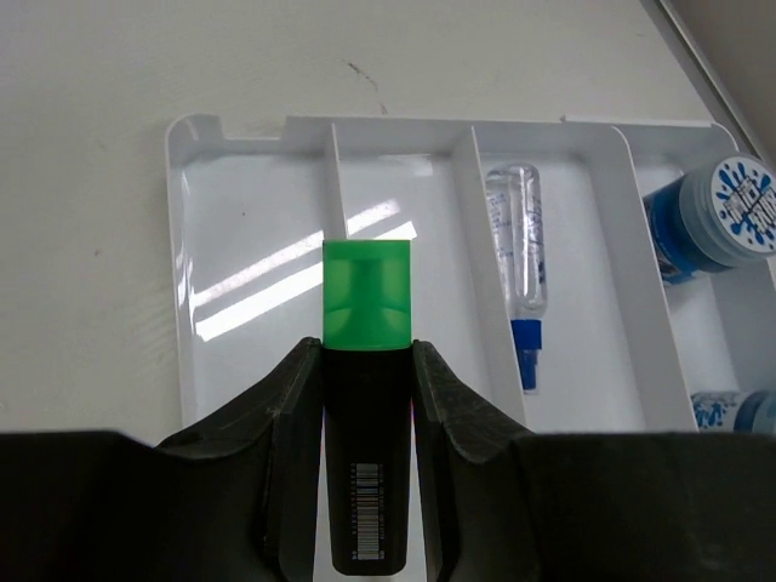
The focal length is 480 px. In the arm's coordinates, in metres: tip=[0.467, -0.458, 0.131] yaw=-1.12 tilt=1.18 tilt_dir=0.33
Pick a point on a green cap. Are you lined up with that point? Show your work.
Green cap: pixel (366, 297)
Going straight down, the gripper lands at: (372, 349)
Gap right in the picture ≈ -0.006 m
Gap up in the picture ≈ 0.011 m
Picture right, in the arm's axes = (cos(yaw), sin(yaw)) = (cos(-1.12), sin(-1.12)) = (0.436, -0.900)
Picture up, in the arm's axes = (-sin(yaw), cos(yaw)) = (0.900, 0.436)
Move = gap right × picture right + gap up × picture up = -0.006 × (0.436, -0.900) + 0.011 × (0.900, 0.436) = (0.007, 0.010) m
New position = tip + move = (0.467, -0.458) + (0.007, 0.010) = (0.474, -0.448) m
Length of the move = √(0.007² + 0.010²) = 0.012 m
Lined up (within 0.02 m)? 0.012 < 0.02, so yes
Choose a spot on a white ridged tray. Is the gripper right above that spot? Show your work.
White ridged tray: pixel (255, 279)
Going straight down, the gripper lands at: (372, 349)
Gap right in the picture ≈ -0.037 m
Gap up in the picture ≈ 0.050 m
Picture right, in the arm's axes = (cos(yaw), sin(yaw)) = (cos(-1.12), sin(-1.12)) = (0.436, -0.900)
Picture up, in the arm's axes = (-sin(yaw), cos(yaw)) = (0.900, 0.436)
Move = gap right × picture right + gap up × picture up = -0.037 × (0.436, -0.900) + 0.050 × (0.900, 0.436) = (0.029, 0.055) m
New position = tip + move = (0.467, -0.458) + (0.029, 0.055) = (0.496, -0.403) m
Length of the move = √(0.029² + 0.055²) = 0.062 m
Lined up (within 0.02 m)? 0.062 ≥ 0.02, so no
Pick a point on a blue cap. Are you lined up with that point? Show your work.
Blue cap: pixel (526, 335)
Going straight down, the gripper lands at: (372, 349)
Gap right in the picture ≈ 0.103 m
Gap up in the picture ≈ 0.023 m
Picture right, in the arm's axes = (cos(yaw), sin(yaw)) = (cos(-1.12), sin(-1.12)) = (0.436, -0.900)
Picture up, in the arm's axes = (-sin(yaw), cos(yaw)) = (0.900, 0.436)
Move = gap right × picture right + gap up × picture up = 0.103 × (0.436, -0.900) + 0.023 × (0.900, 0.436) = (0.066, -0.083) m
New position = tip + move = (0.467, -0.458) + (0.066, -0.083) = (0.533, -0.541) m
Length of the move = √(0.066² + (-0.083)²) = 0.106 m
Lined up (within 0.02 m)? 0.106 ≥ 0.02, so no
